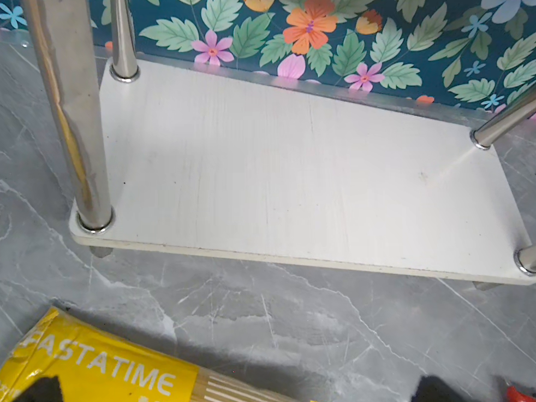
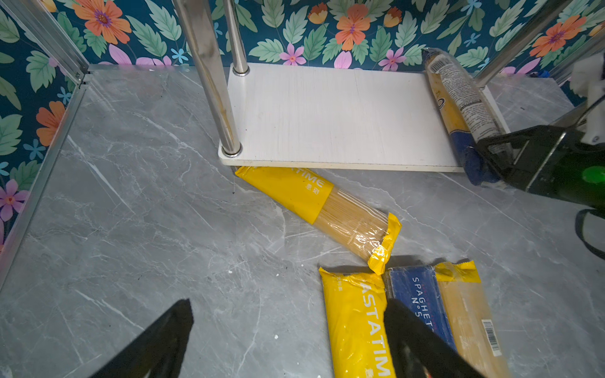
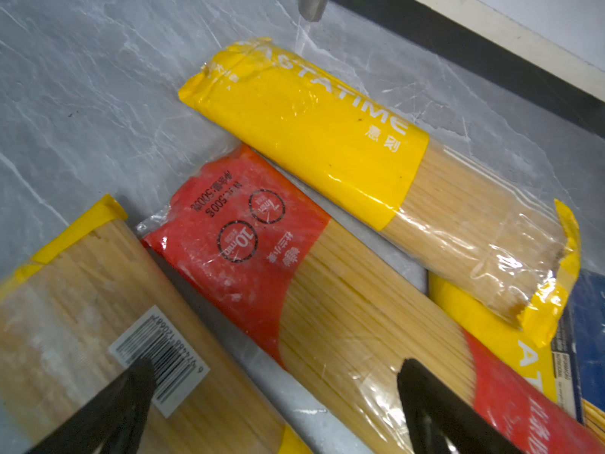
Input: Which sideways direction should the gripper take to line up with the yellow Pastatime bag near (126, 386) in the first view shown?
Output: left
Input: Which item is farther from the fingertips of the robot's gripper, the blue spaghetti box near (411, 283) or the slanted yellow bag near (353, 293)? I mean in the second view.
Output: the blue spaghetti box
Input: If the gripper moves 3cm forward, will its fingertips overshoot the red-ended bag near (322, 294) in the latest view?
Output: no
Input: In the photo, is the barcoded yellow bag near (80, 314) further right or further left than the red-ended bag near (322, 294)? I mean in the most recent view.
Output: left
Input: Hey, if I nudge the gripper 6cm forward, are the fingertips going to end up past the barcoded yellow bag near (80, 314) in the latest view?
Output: yes
